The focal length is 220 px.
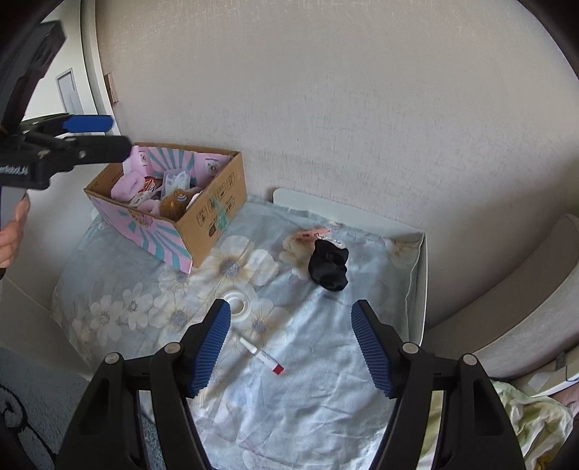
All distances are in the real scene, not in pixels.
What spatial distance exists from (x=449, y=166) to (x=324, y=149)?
175 mm

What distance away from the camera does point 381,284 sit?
11.64 inches

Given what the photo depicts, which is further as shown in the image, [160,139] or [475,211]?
[160,139]

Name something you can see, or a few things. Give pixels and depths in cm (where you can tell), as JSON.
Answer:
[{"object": "white tape ring", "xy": [237, 304]}, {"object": "brown plush toy", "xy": [174, 204], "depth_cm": 29.1}, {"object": "pink clip", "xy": [312, 233], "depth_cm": 33.4}, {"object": "flower-print cloth", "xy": [318, 398], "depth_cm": 20.6}, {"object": "cardboard box", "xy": [217, 203], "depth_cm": 30.3}]

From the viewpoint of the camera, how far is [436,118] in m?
0.184

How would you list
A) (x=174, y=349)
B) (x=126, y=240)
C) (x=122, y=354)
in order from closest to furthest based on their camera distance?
1. (x=174, y=349)
2. (x=122, y=354)
3. (x=126, y=240)

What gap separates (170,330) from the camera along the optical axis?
0.824ft

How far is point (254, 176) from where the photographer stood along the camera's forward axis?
0.374 meters

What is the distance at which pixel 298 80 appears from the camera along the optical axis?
0.714 ft

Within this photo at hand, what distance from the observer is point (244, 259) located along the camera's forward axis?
32.1 centimetres

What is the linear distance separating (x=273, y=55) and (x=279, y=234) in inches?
10.42

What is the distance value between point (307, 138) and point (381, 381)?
293 mm

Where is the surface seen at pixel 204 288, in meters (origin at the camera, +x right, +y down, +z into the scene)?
(-0.118, 0.060, 0.291)

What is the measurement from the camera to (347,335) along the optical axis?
25.2 cm

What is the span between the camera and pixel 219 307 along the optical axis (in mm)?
102

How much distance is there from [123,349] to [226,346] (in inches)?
6.36

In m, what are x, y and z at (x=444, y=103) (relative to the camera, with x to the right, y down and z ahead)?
(0.176, -0.160, 0.165)
